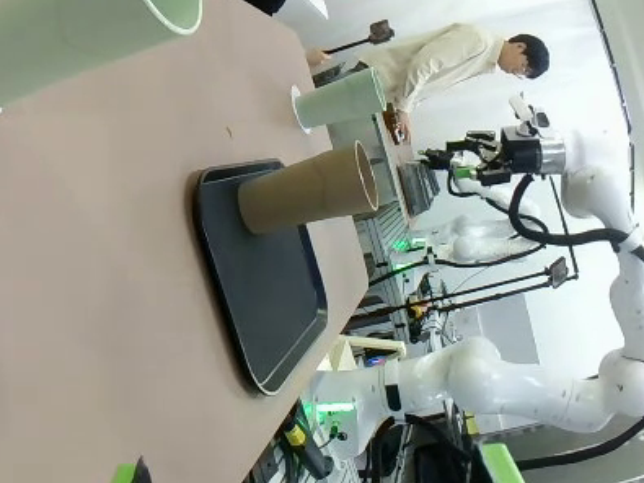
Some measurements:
Query: How far away does point (395, 323) sit from the point where this was shot? Answer in a sentence.
Result: It's roughly 105.2 inches from the lens.
Query: How far away does point (225, 214) sit from the point where this was shot? Answer in a sentence.
Result: It's roughly 26.2 inches from the lens.
Query: How far away does point (88, 434) sit from the point where this was shot? Answer in a sentence.
Result: It's roughly 14.5 inches from the lens.
Query: How far away does point (196, 39) sit from the point where this was shot? Answer in a sentence.
Result: It's roughly 28.0 inches from the lens.
Query: How far away does point (225, 478) sit from the point where this was shot? Answer in a sentence.
Result: It's roughly 20.6 inches from the lens.
Query: How far away does point (356, 240) sit from the point where this was shot? Answer in a sentence.
Result: It's roughly 50.3 inches from the lens.
Query: From where this photo was taken, how far away is point (382, 395)? Answer in a sentence.
Result: Its depth is about 45.3 inches.
